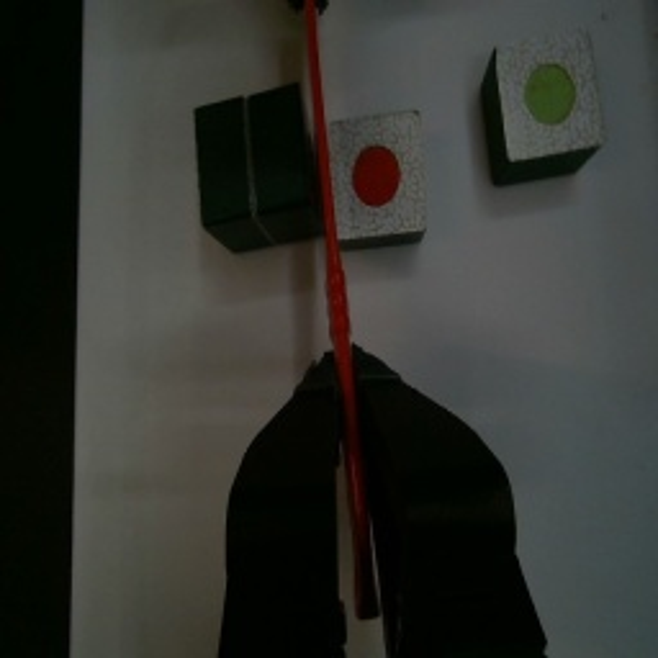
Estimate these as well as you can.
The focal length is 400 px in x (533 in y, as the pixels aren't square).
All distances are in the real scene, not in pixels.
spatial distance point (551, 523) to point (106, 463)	7.6 in
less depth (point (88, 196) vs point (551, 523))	point (551, 523)
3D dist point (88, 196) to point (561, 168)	8.3 in
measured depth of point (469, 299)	6.6 in
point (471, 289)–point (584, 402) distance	2.2 in
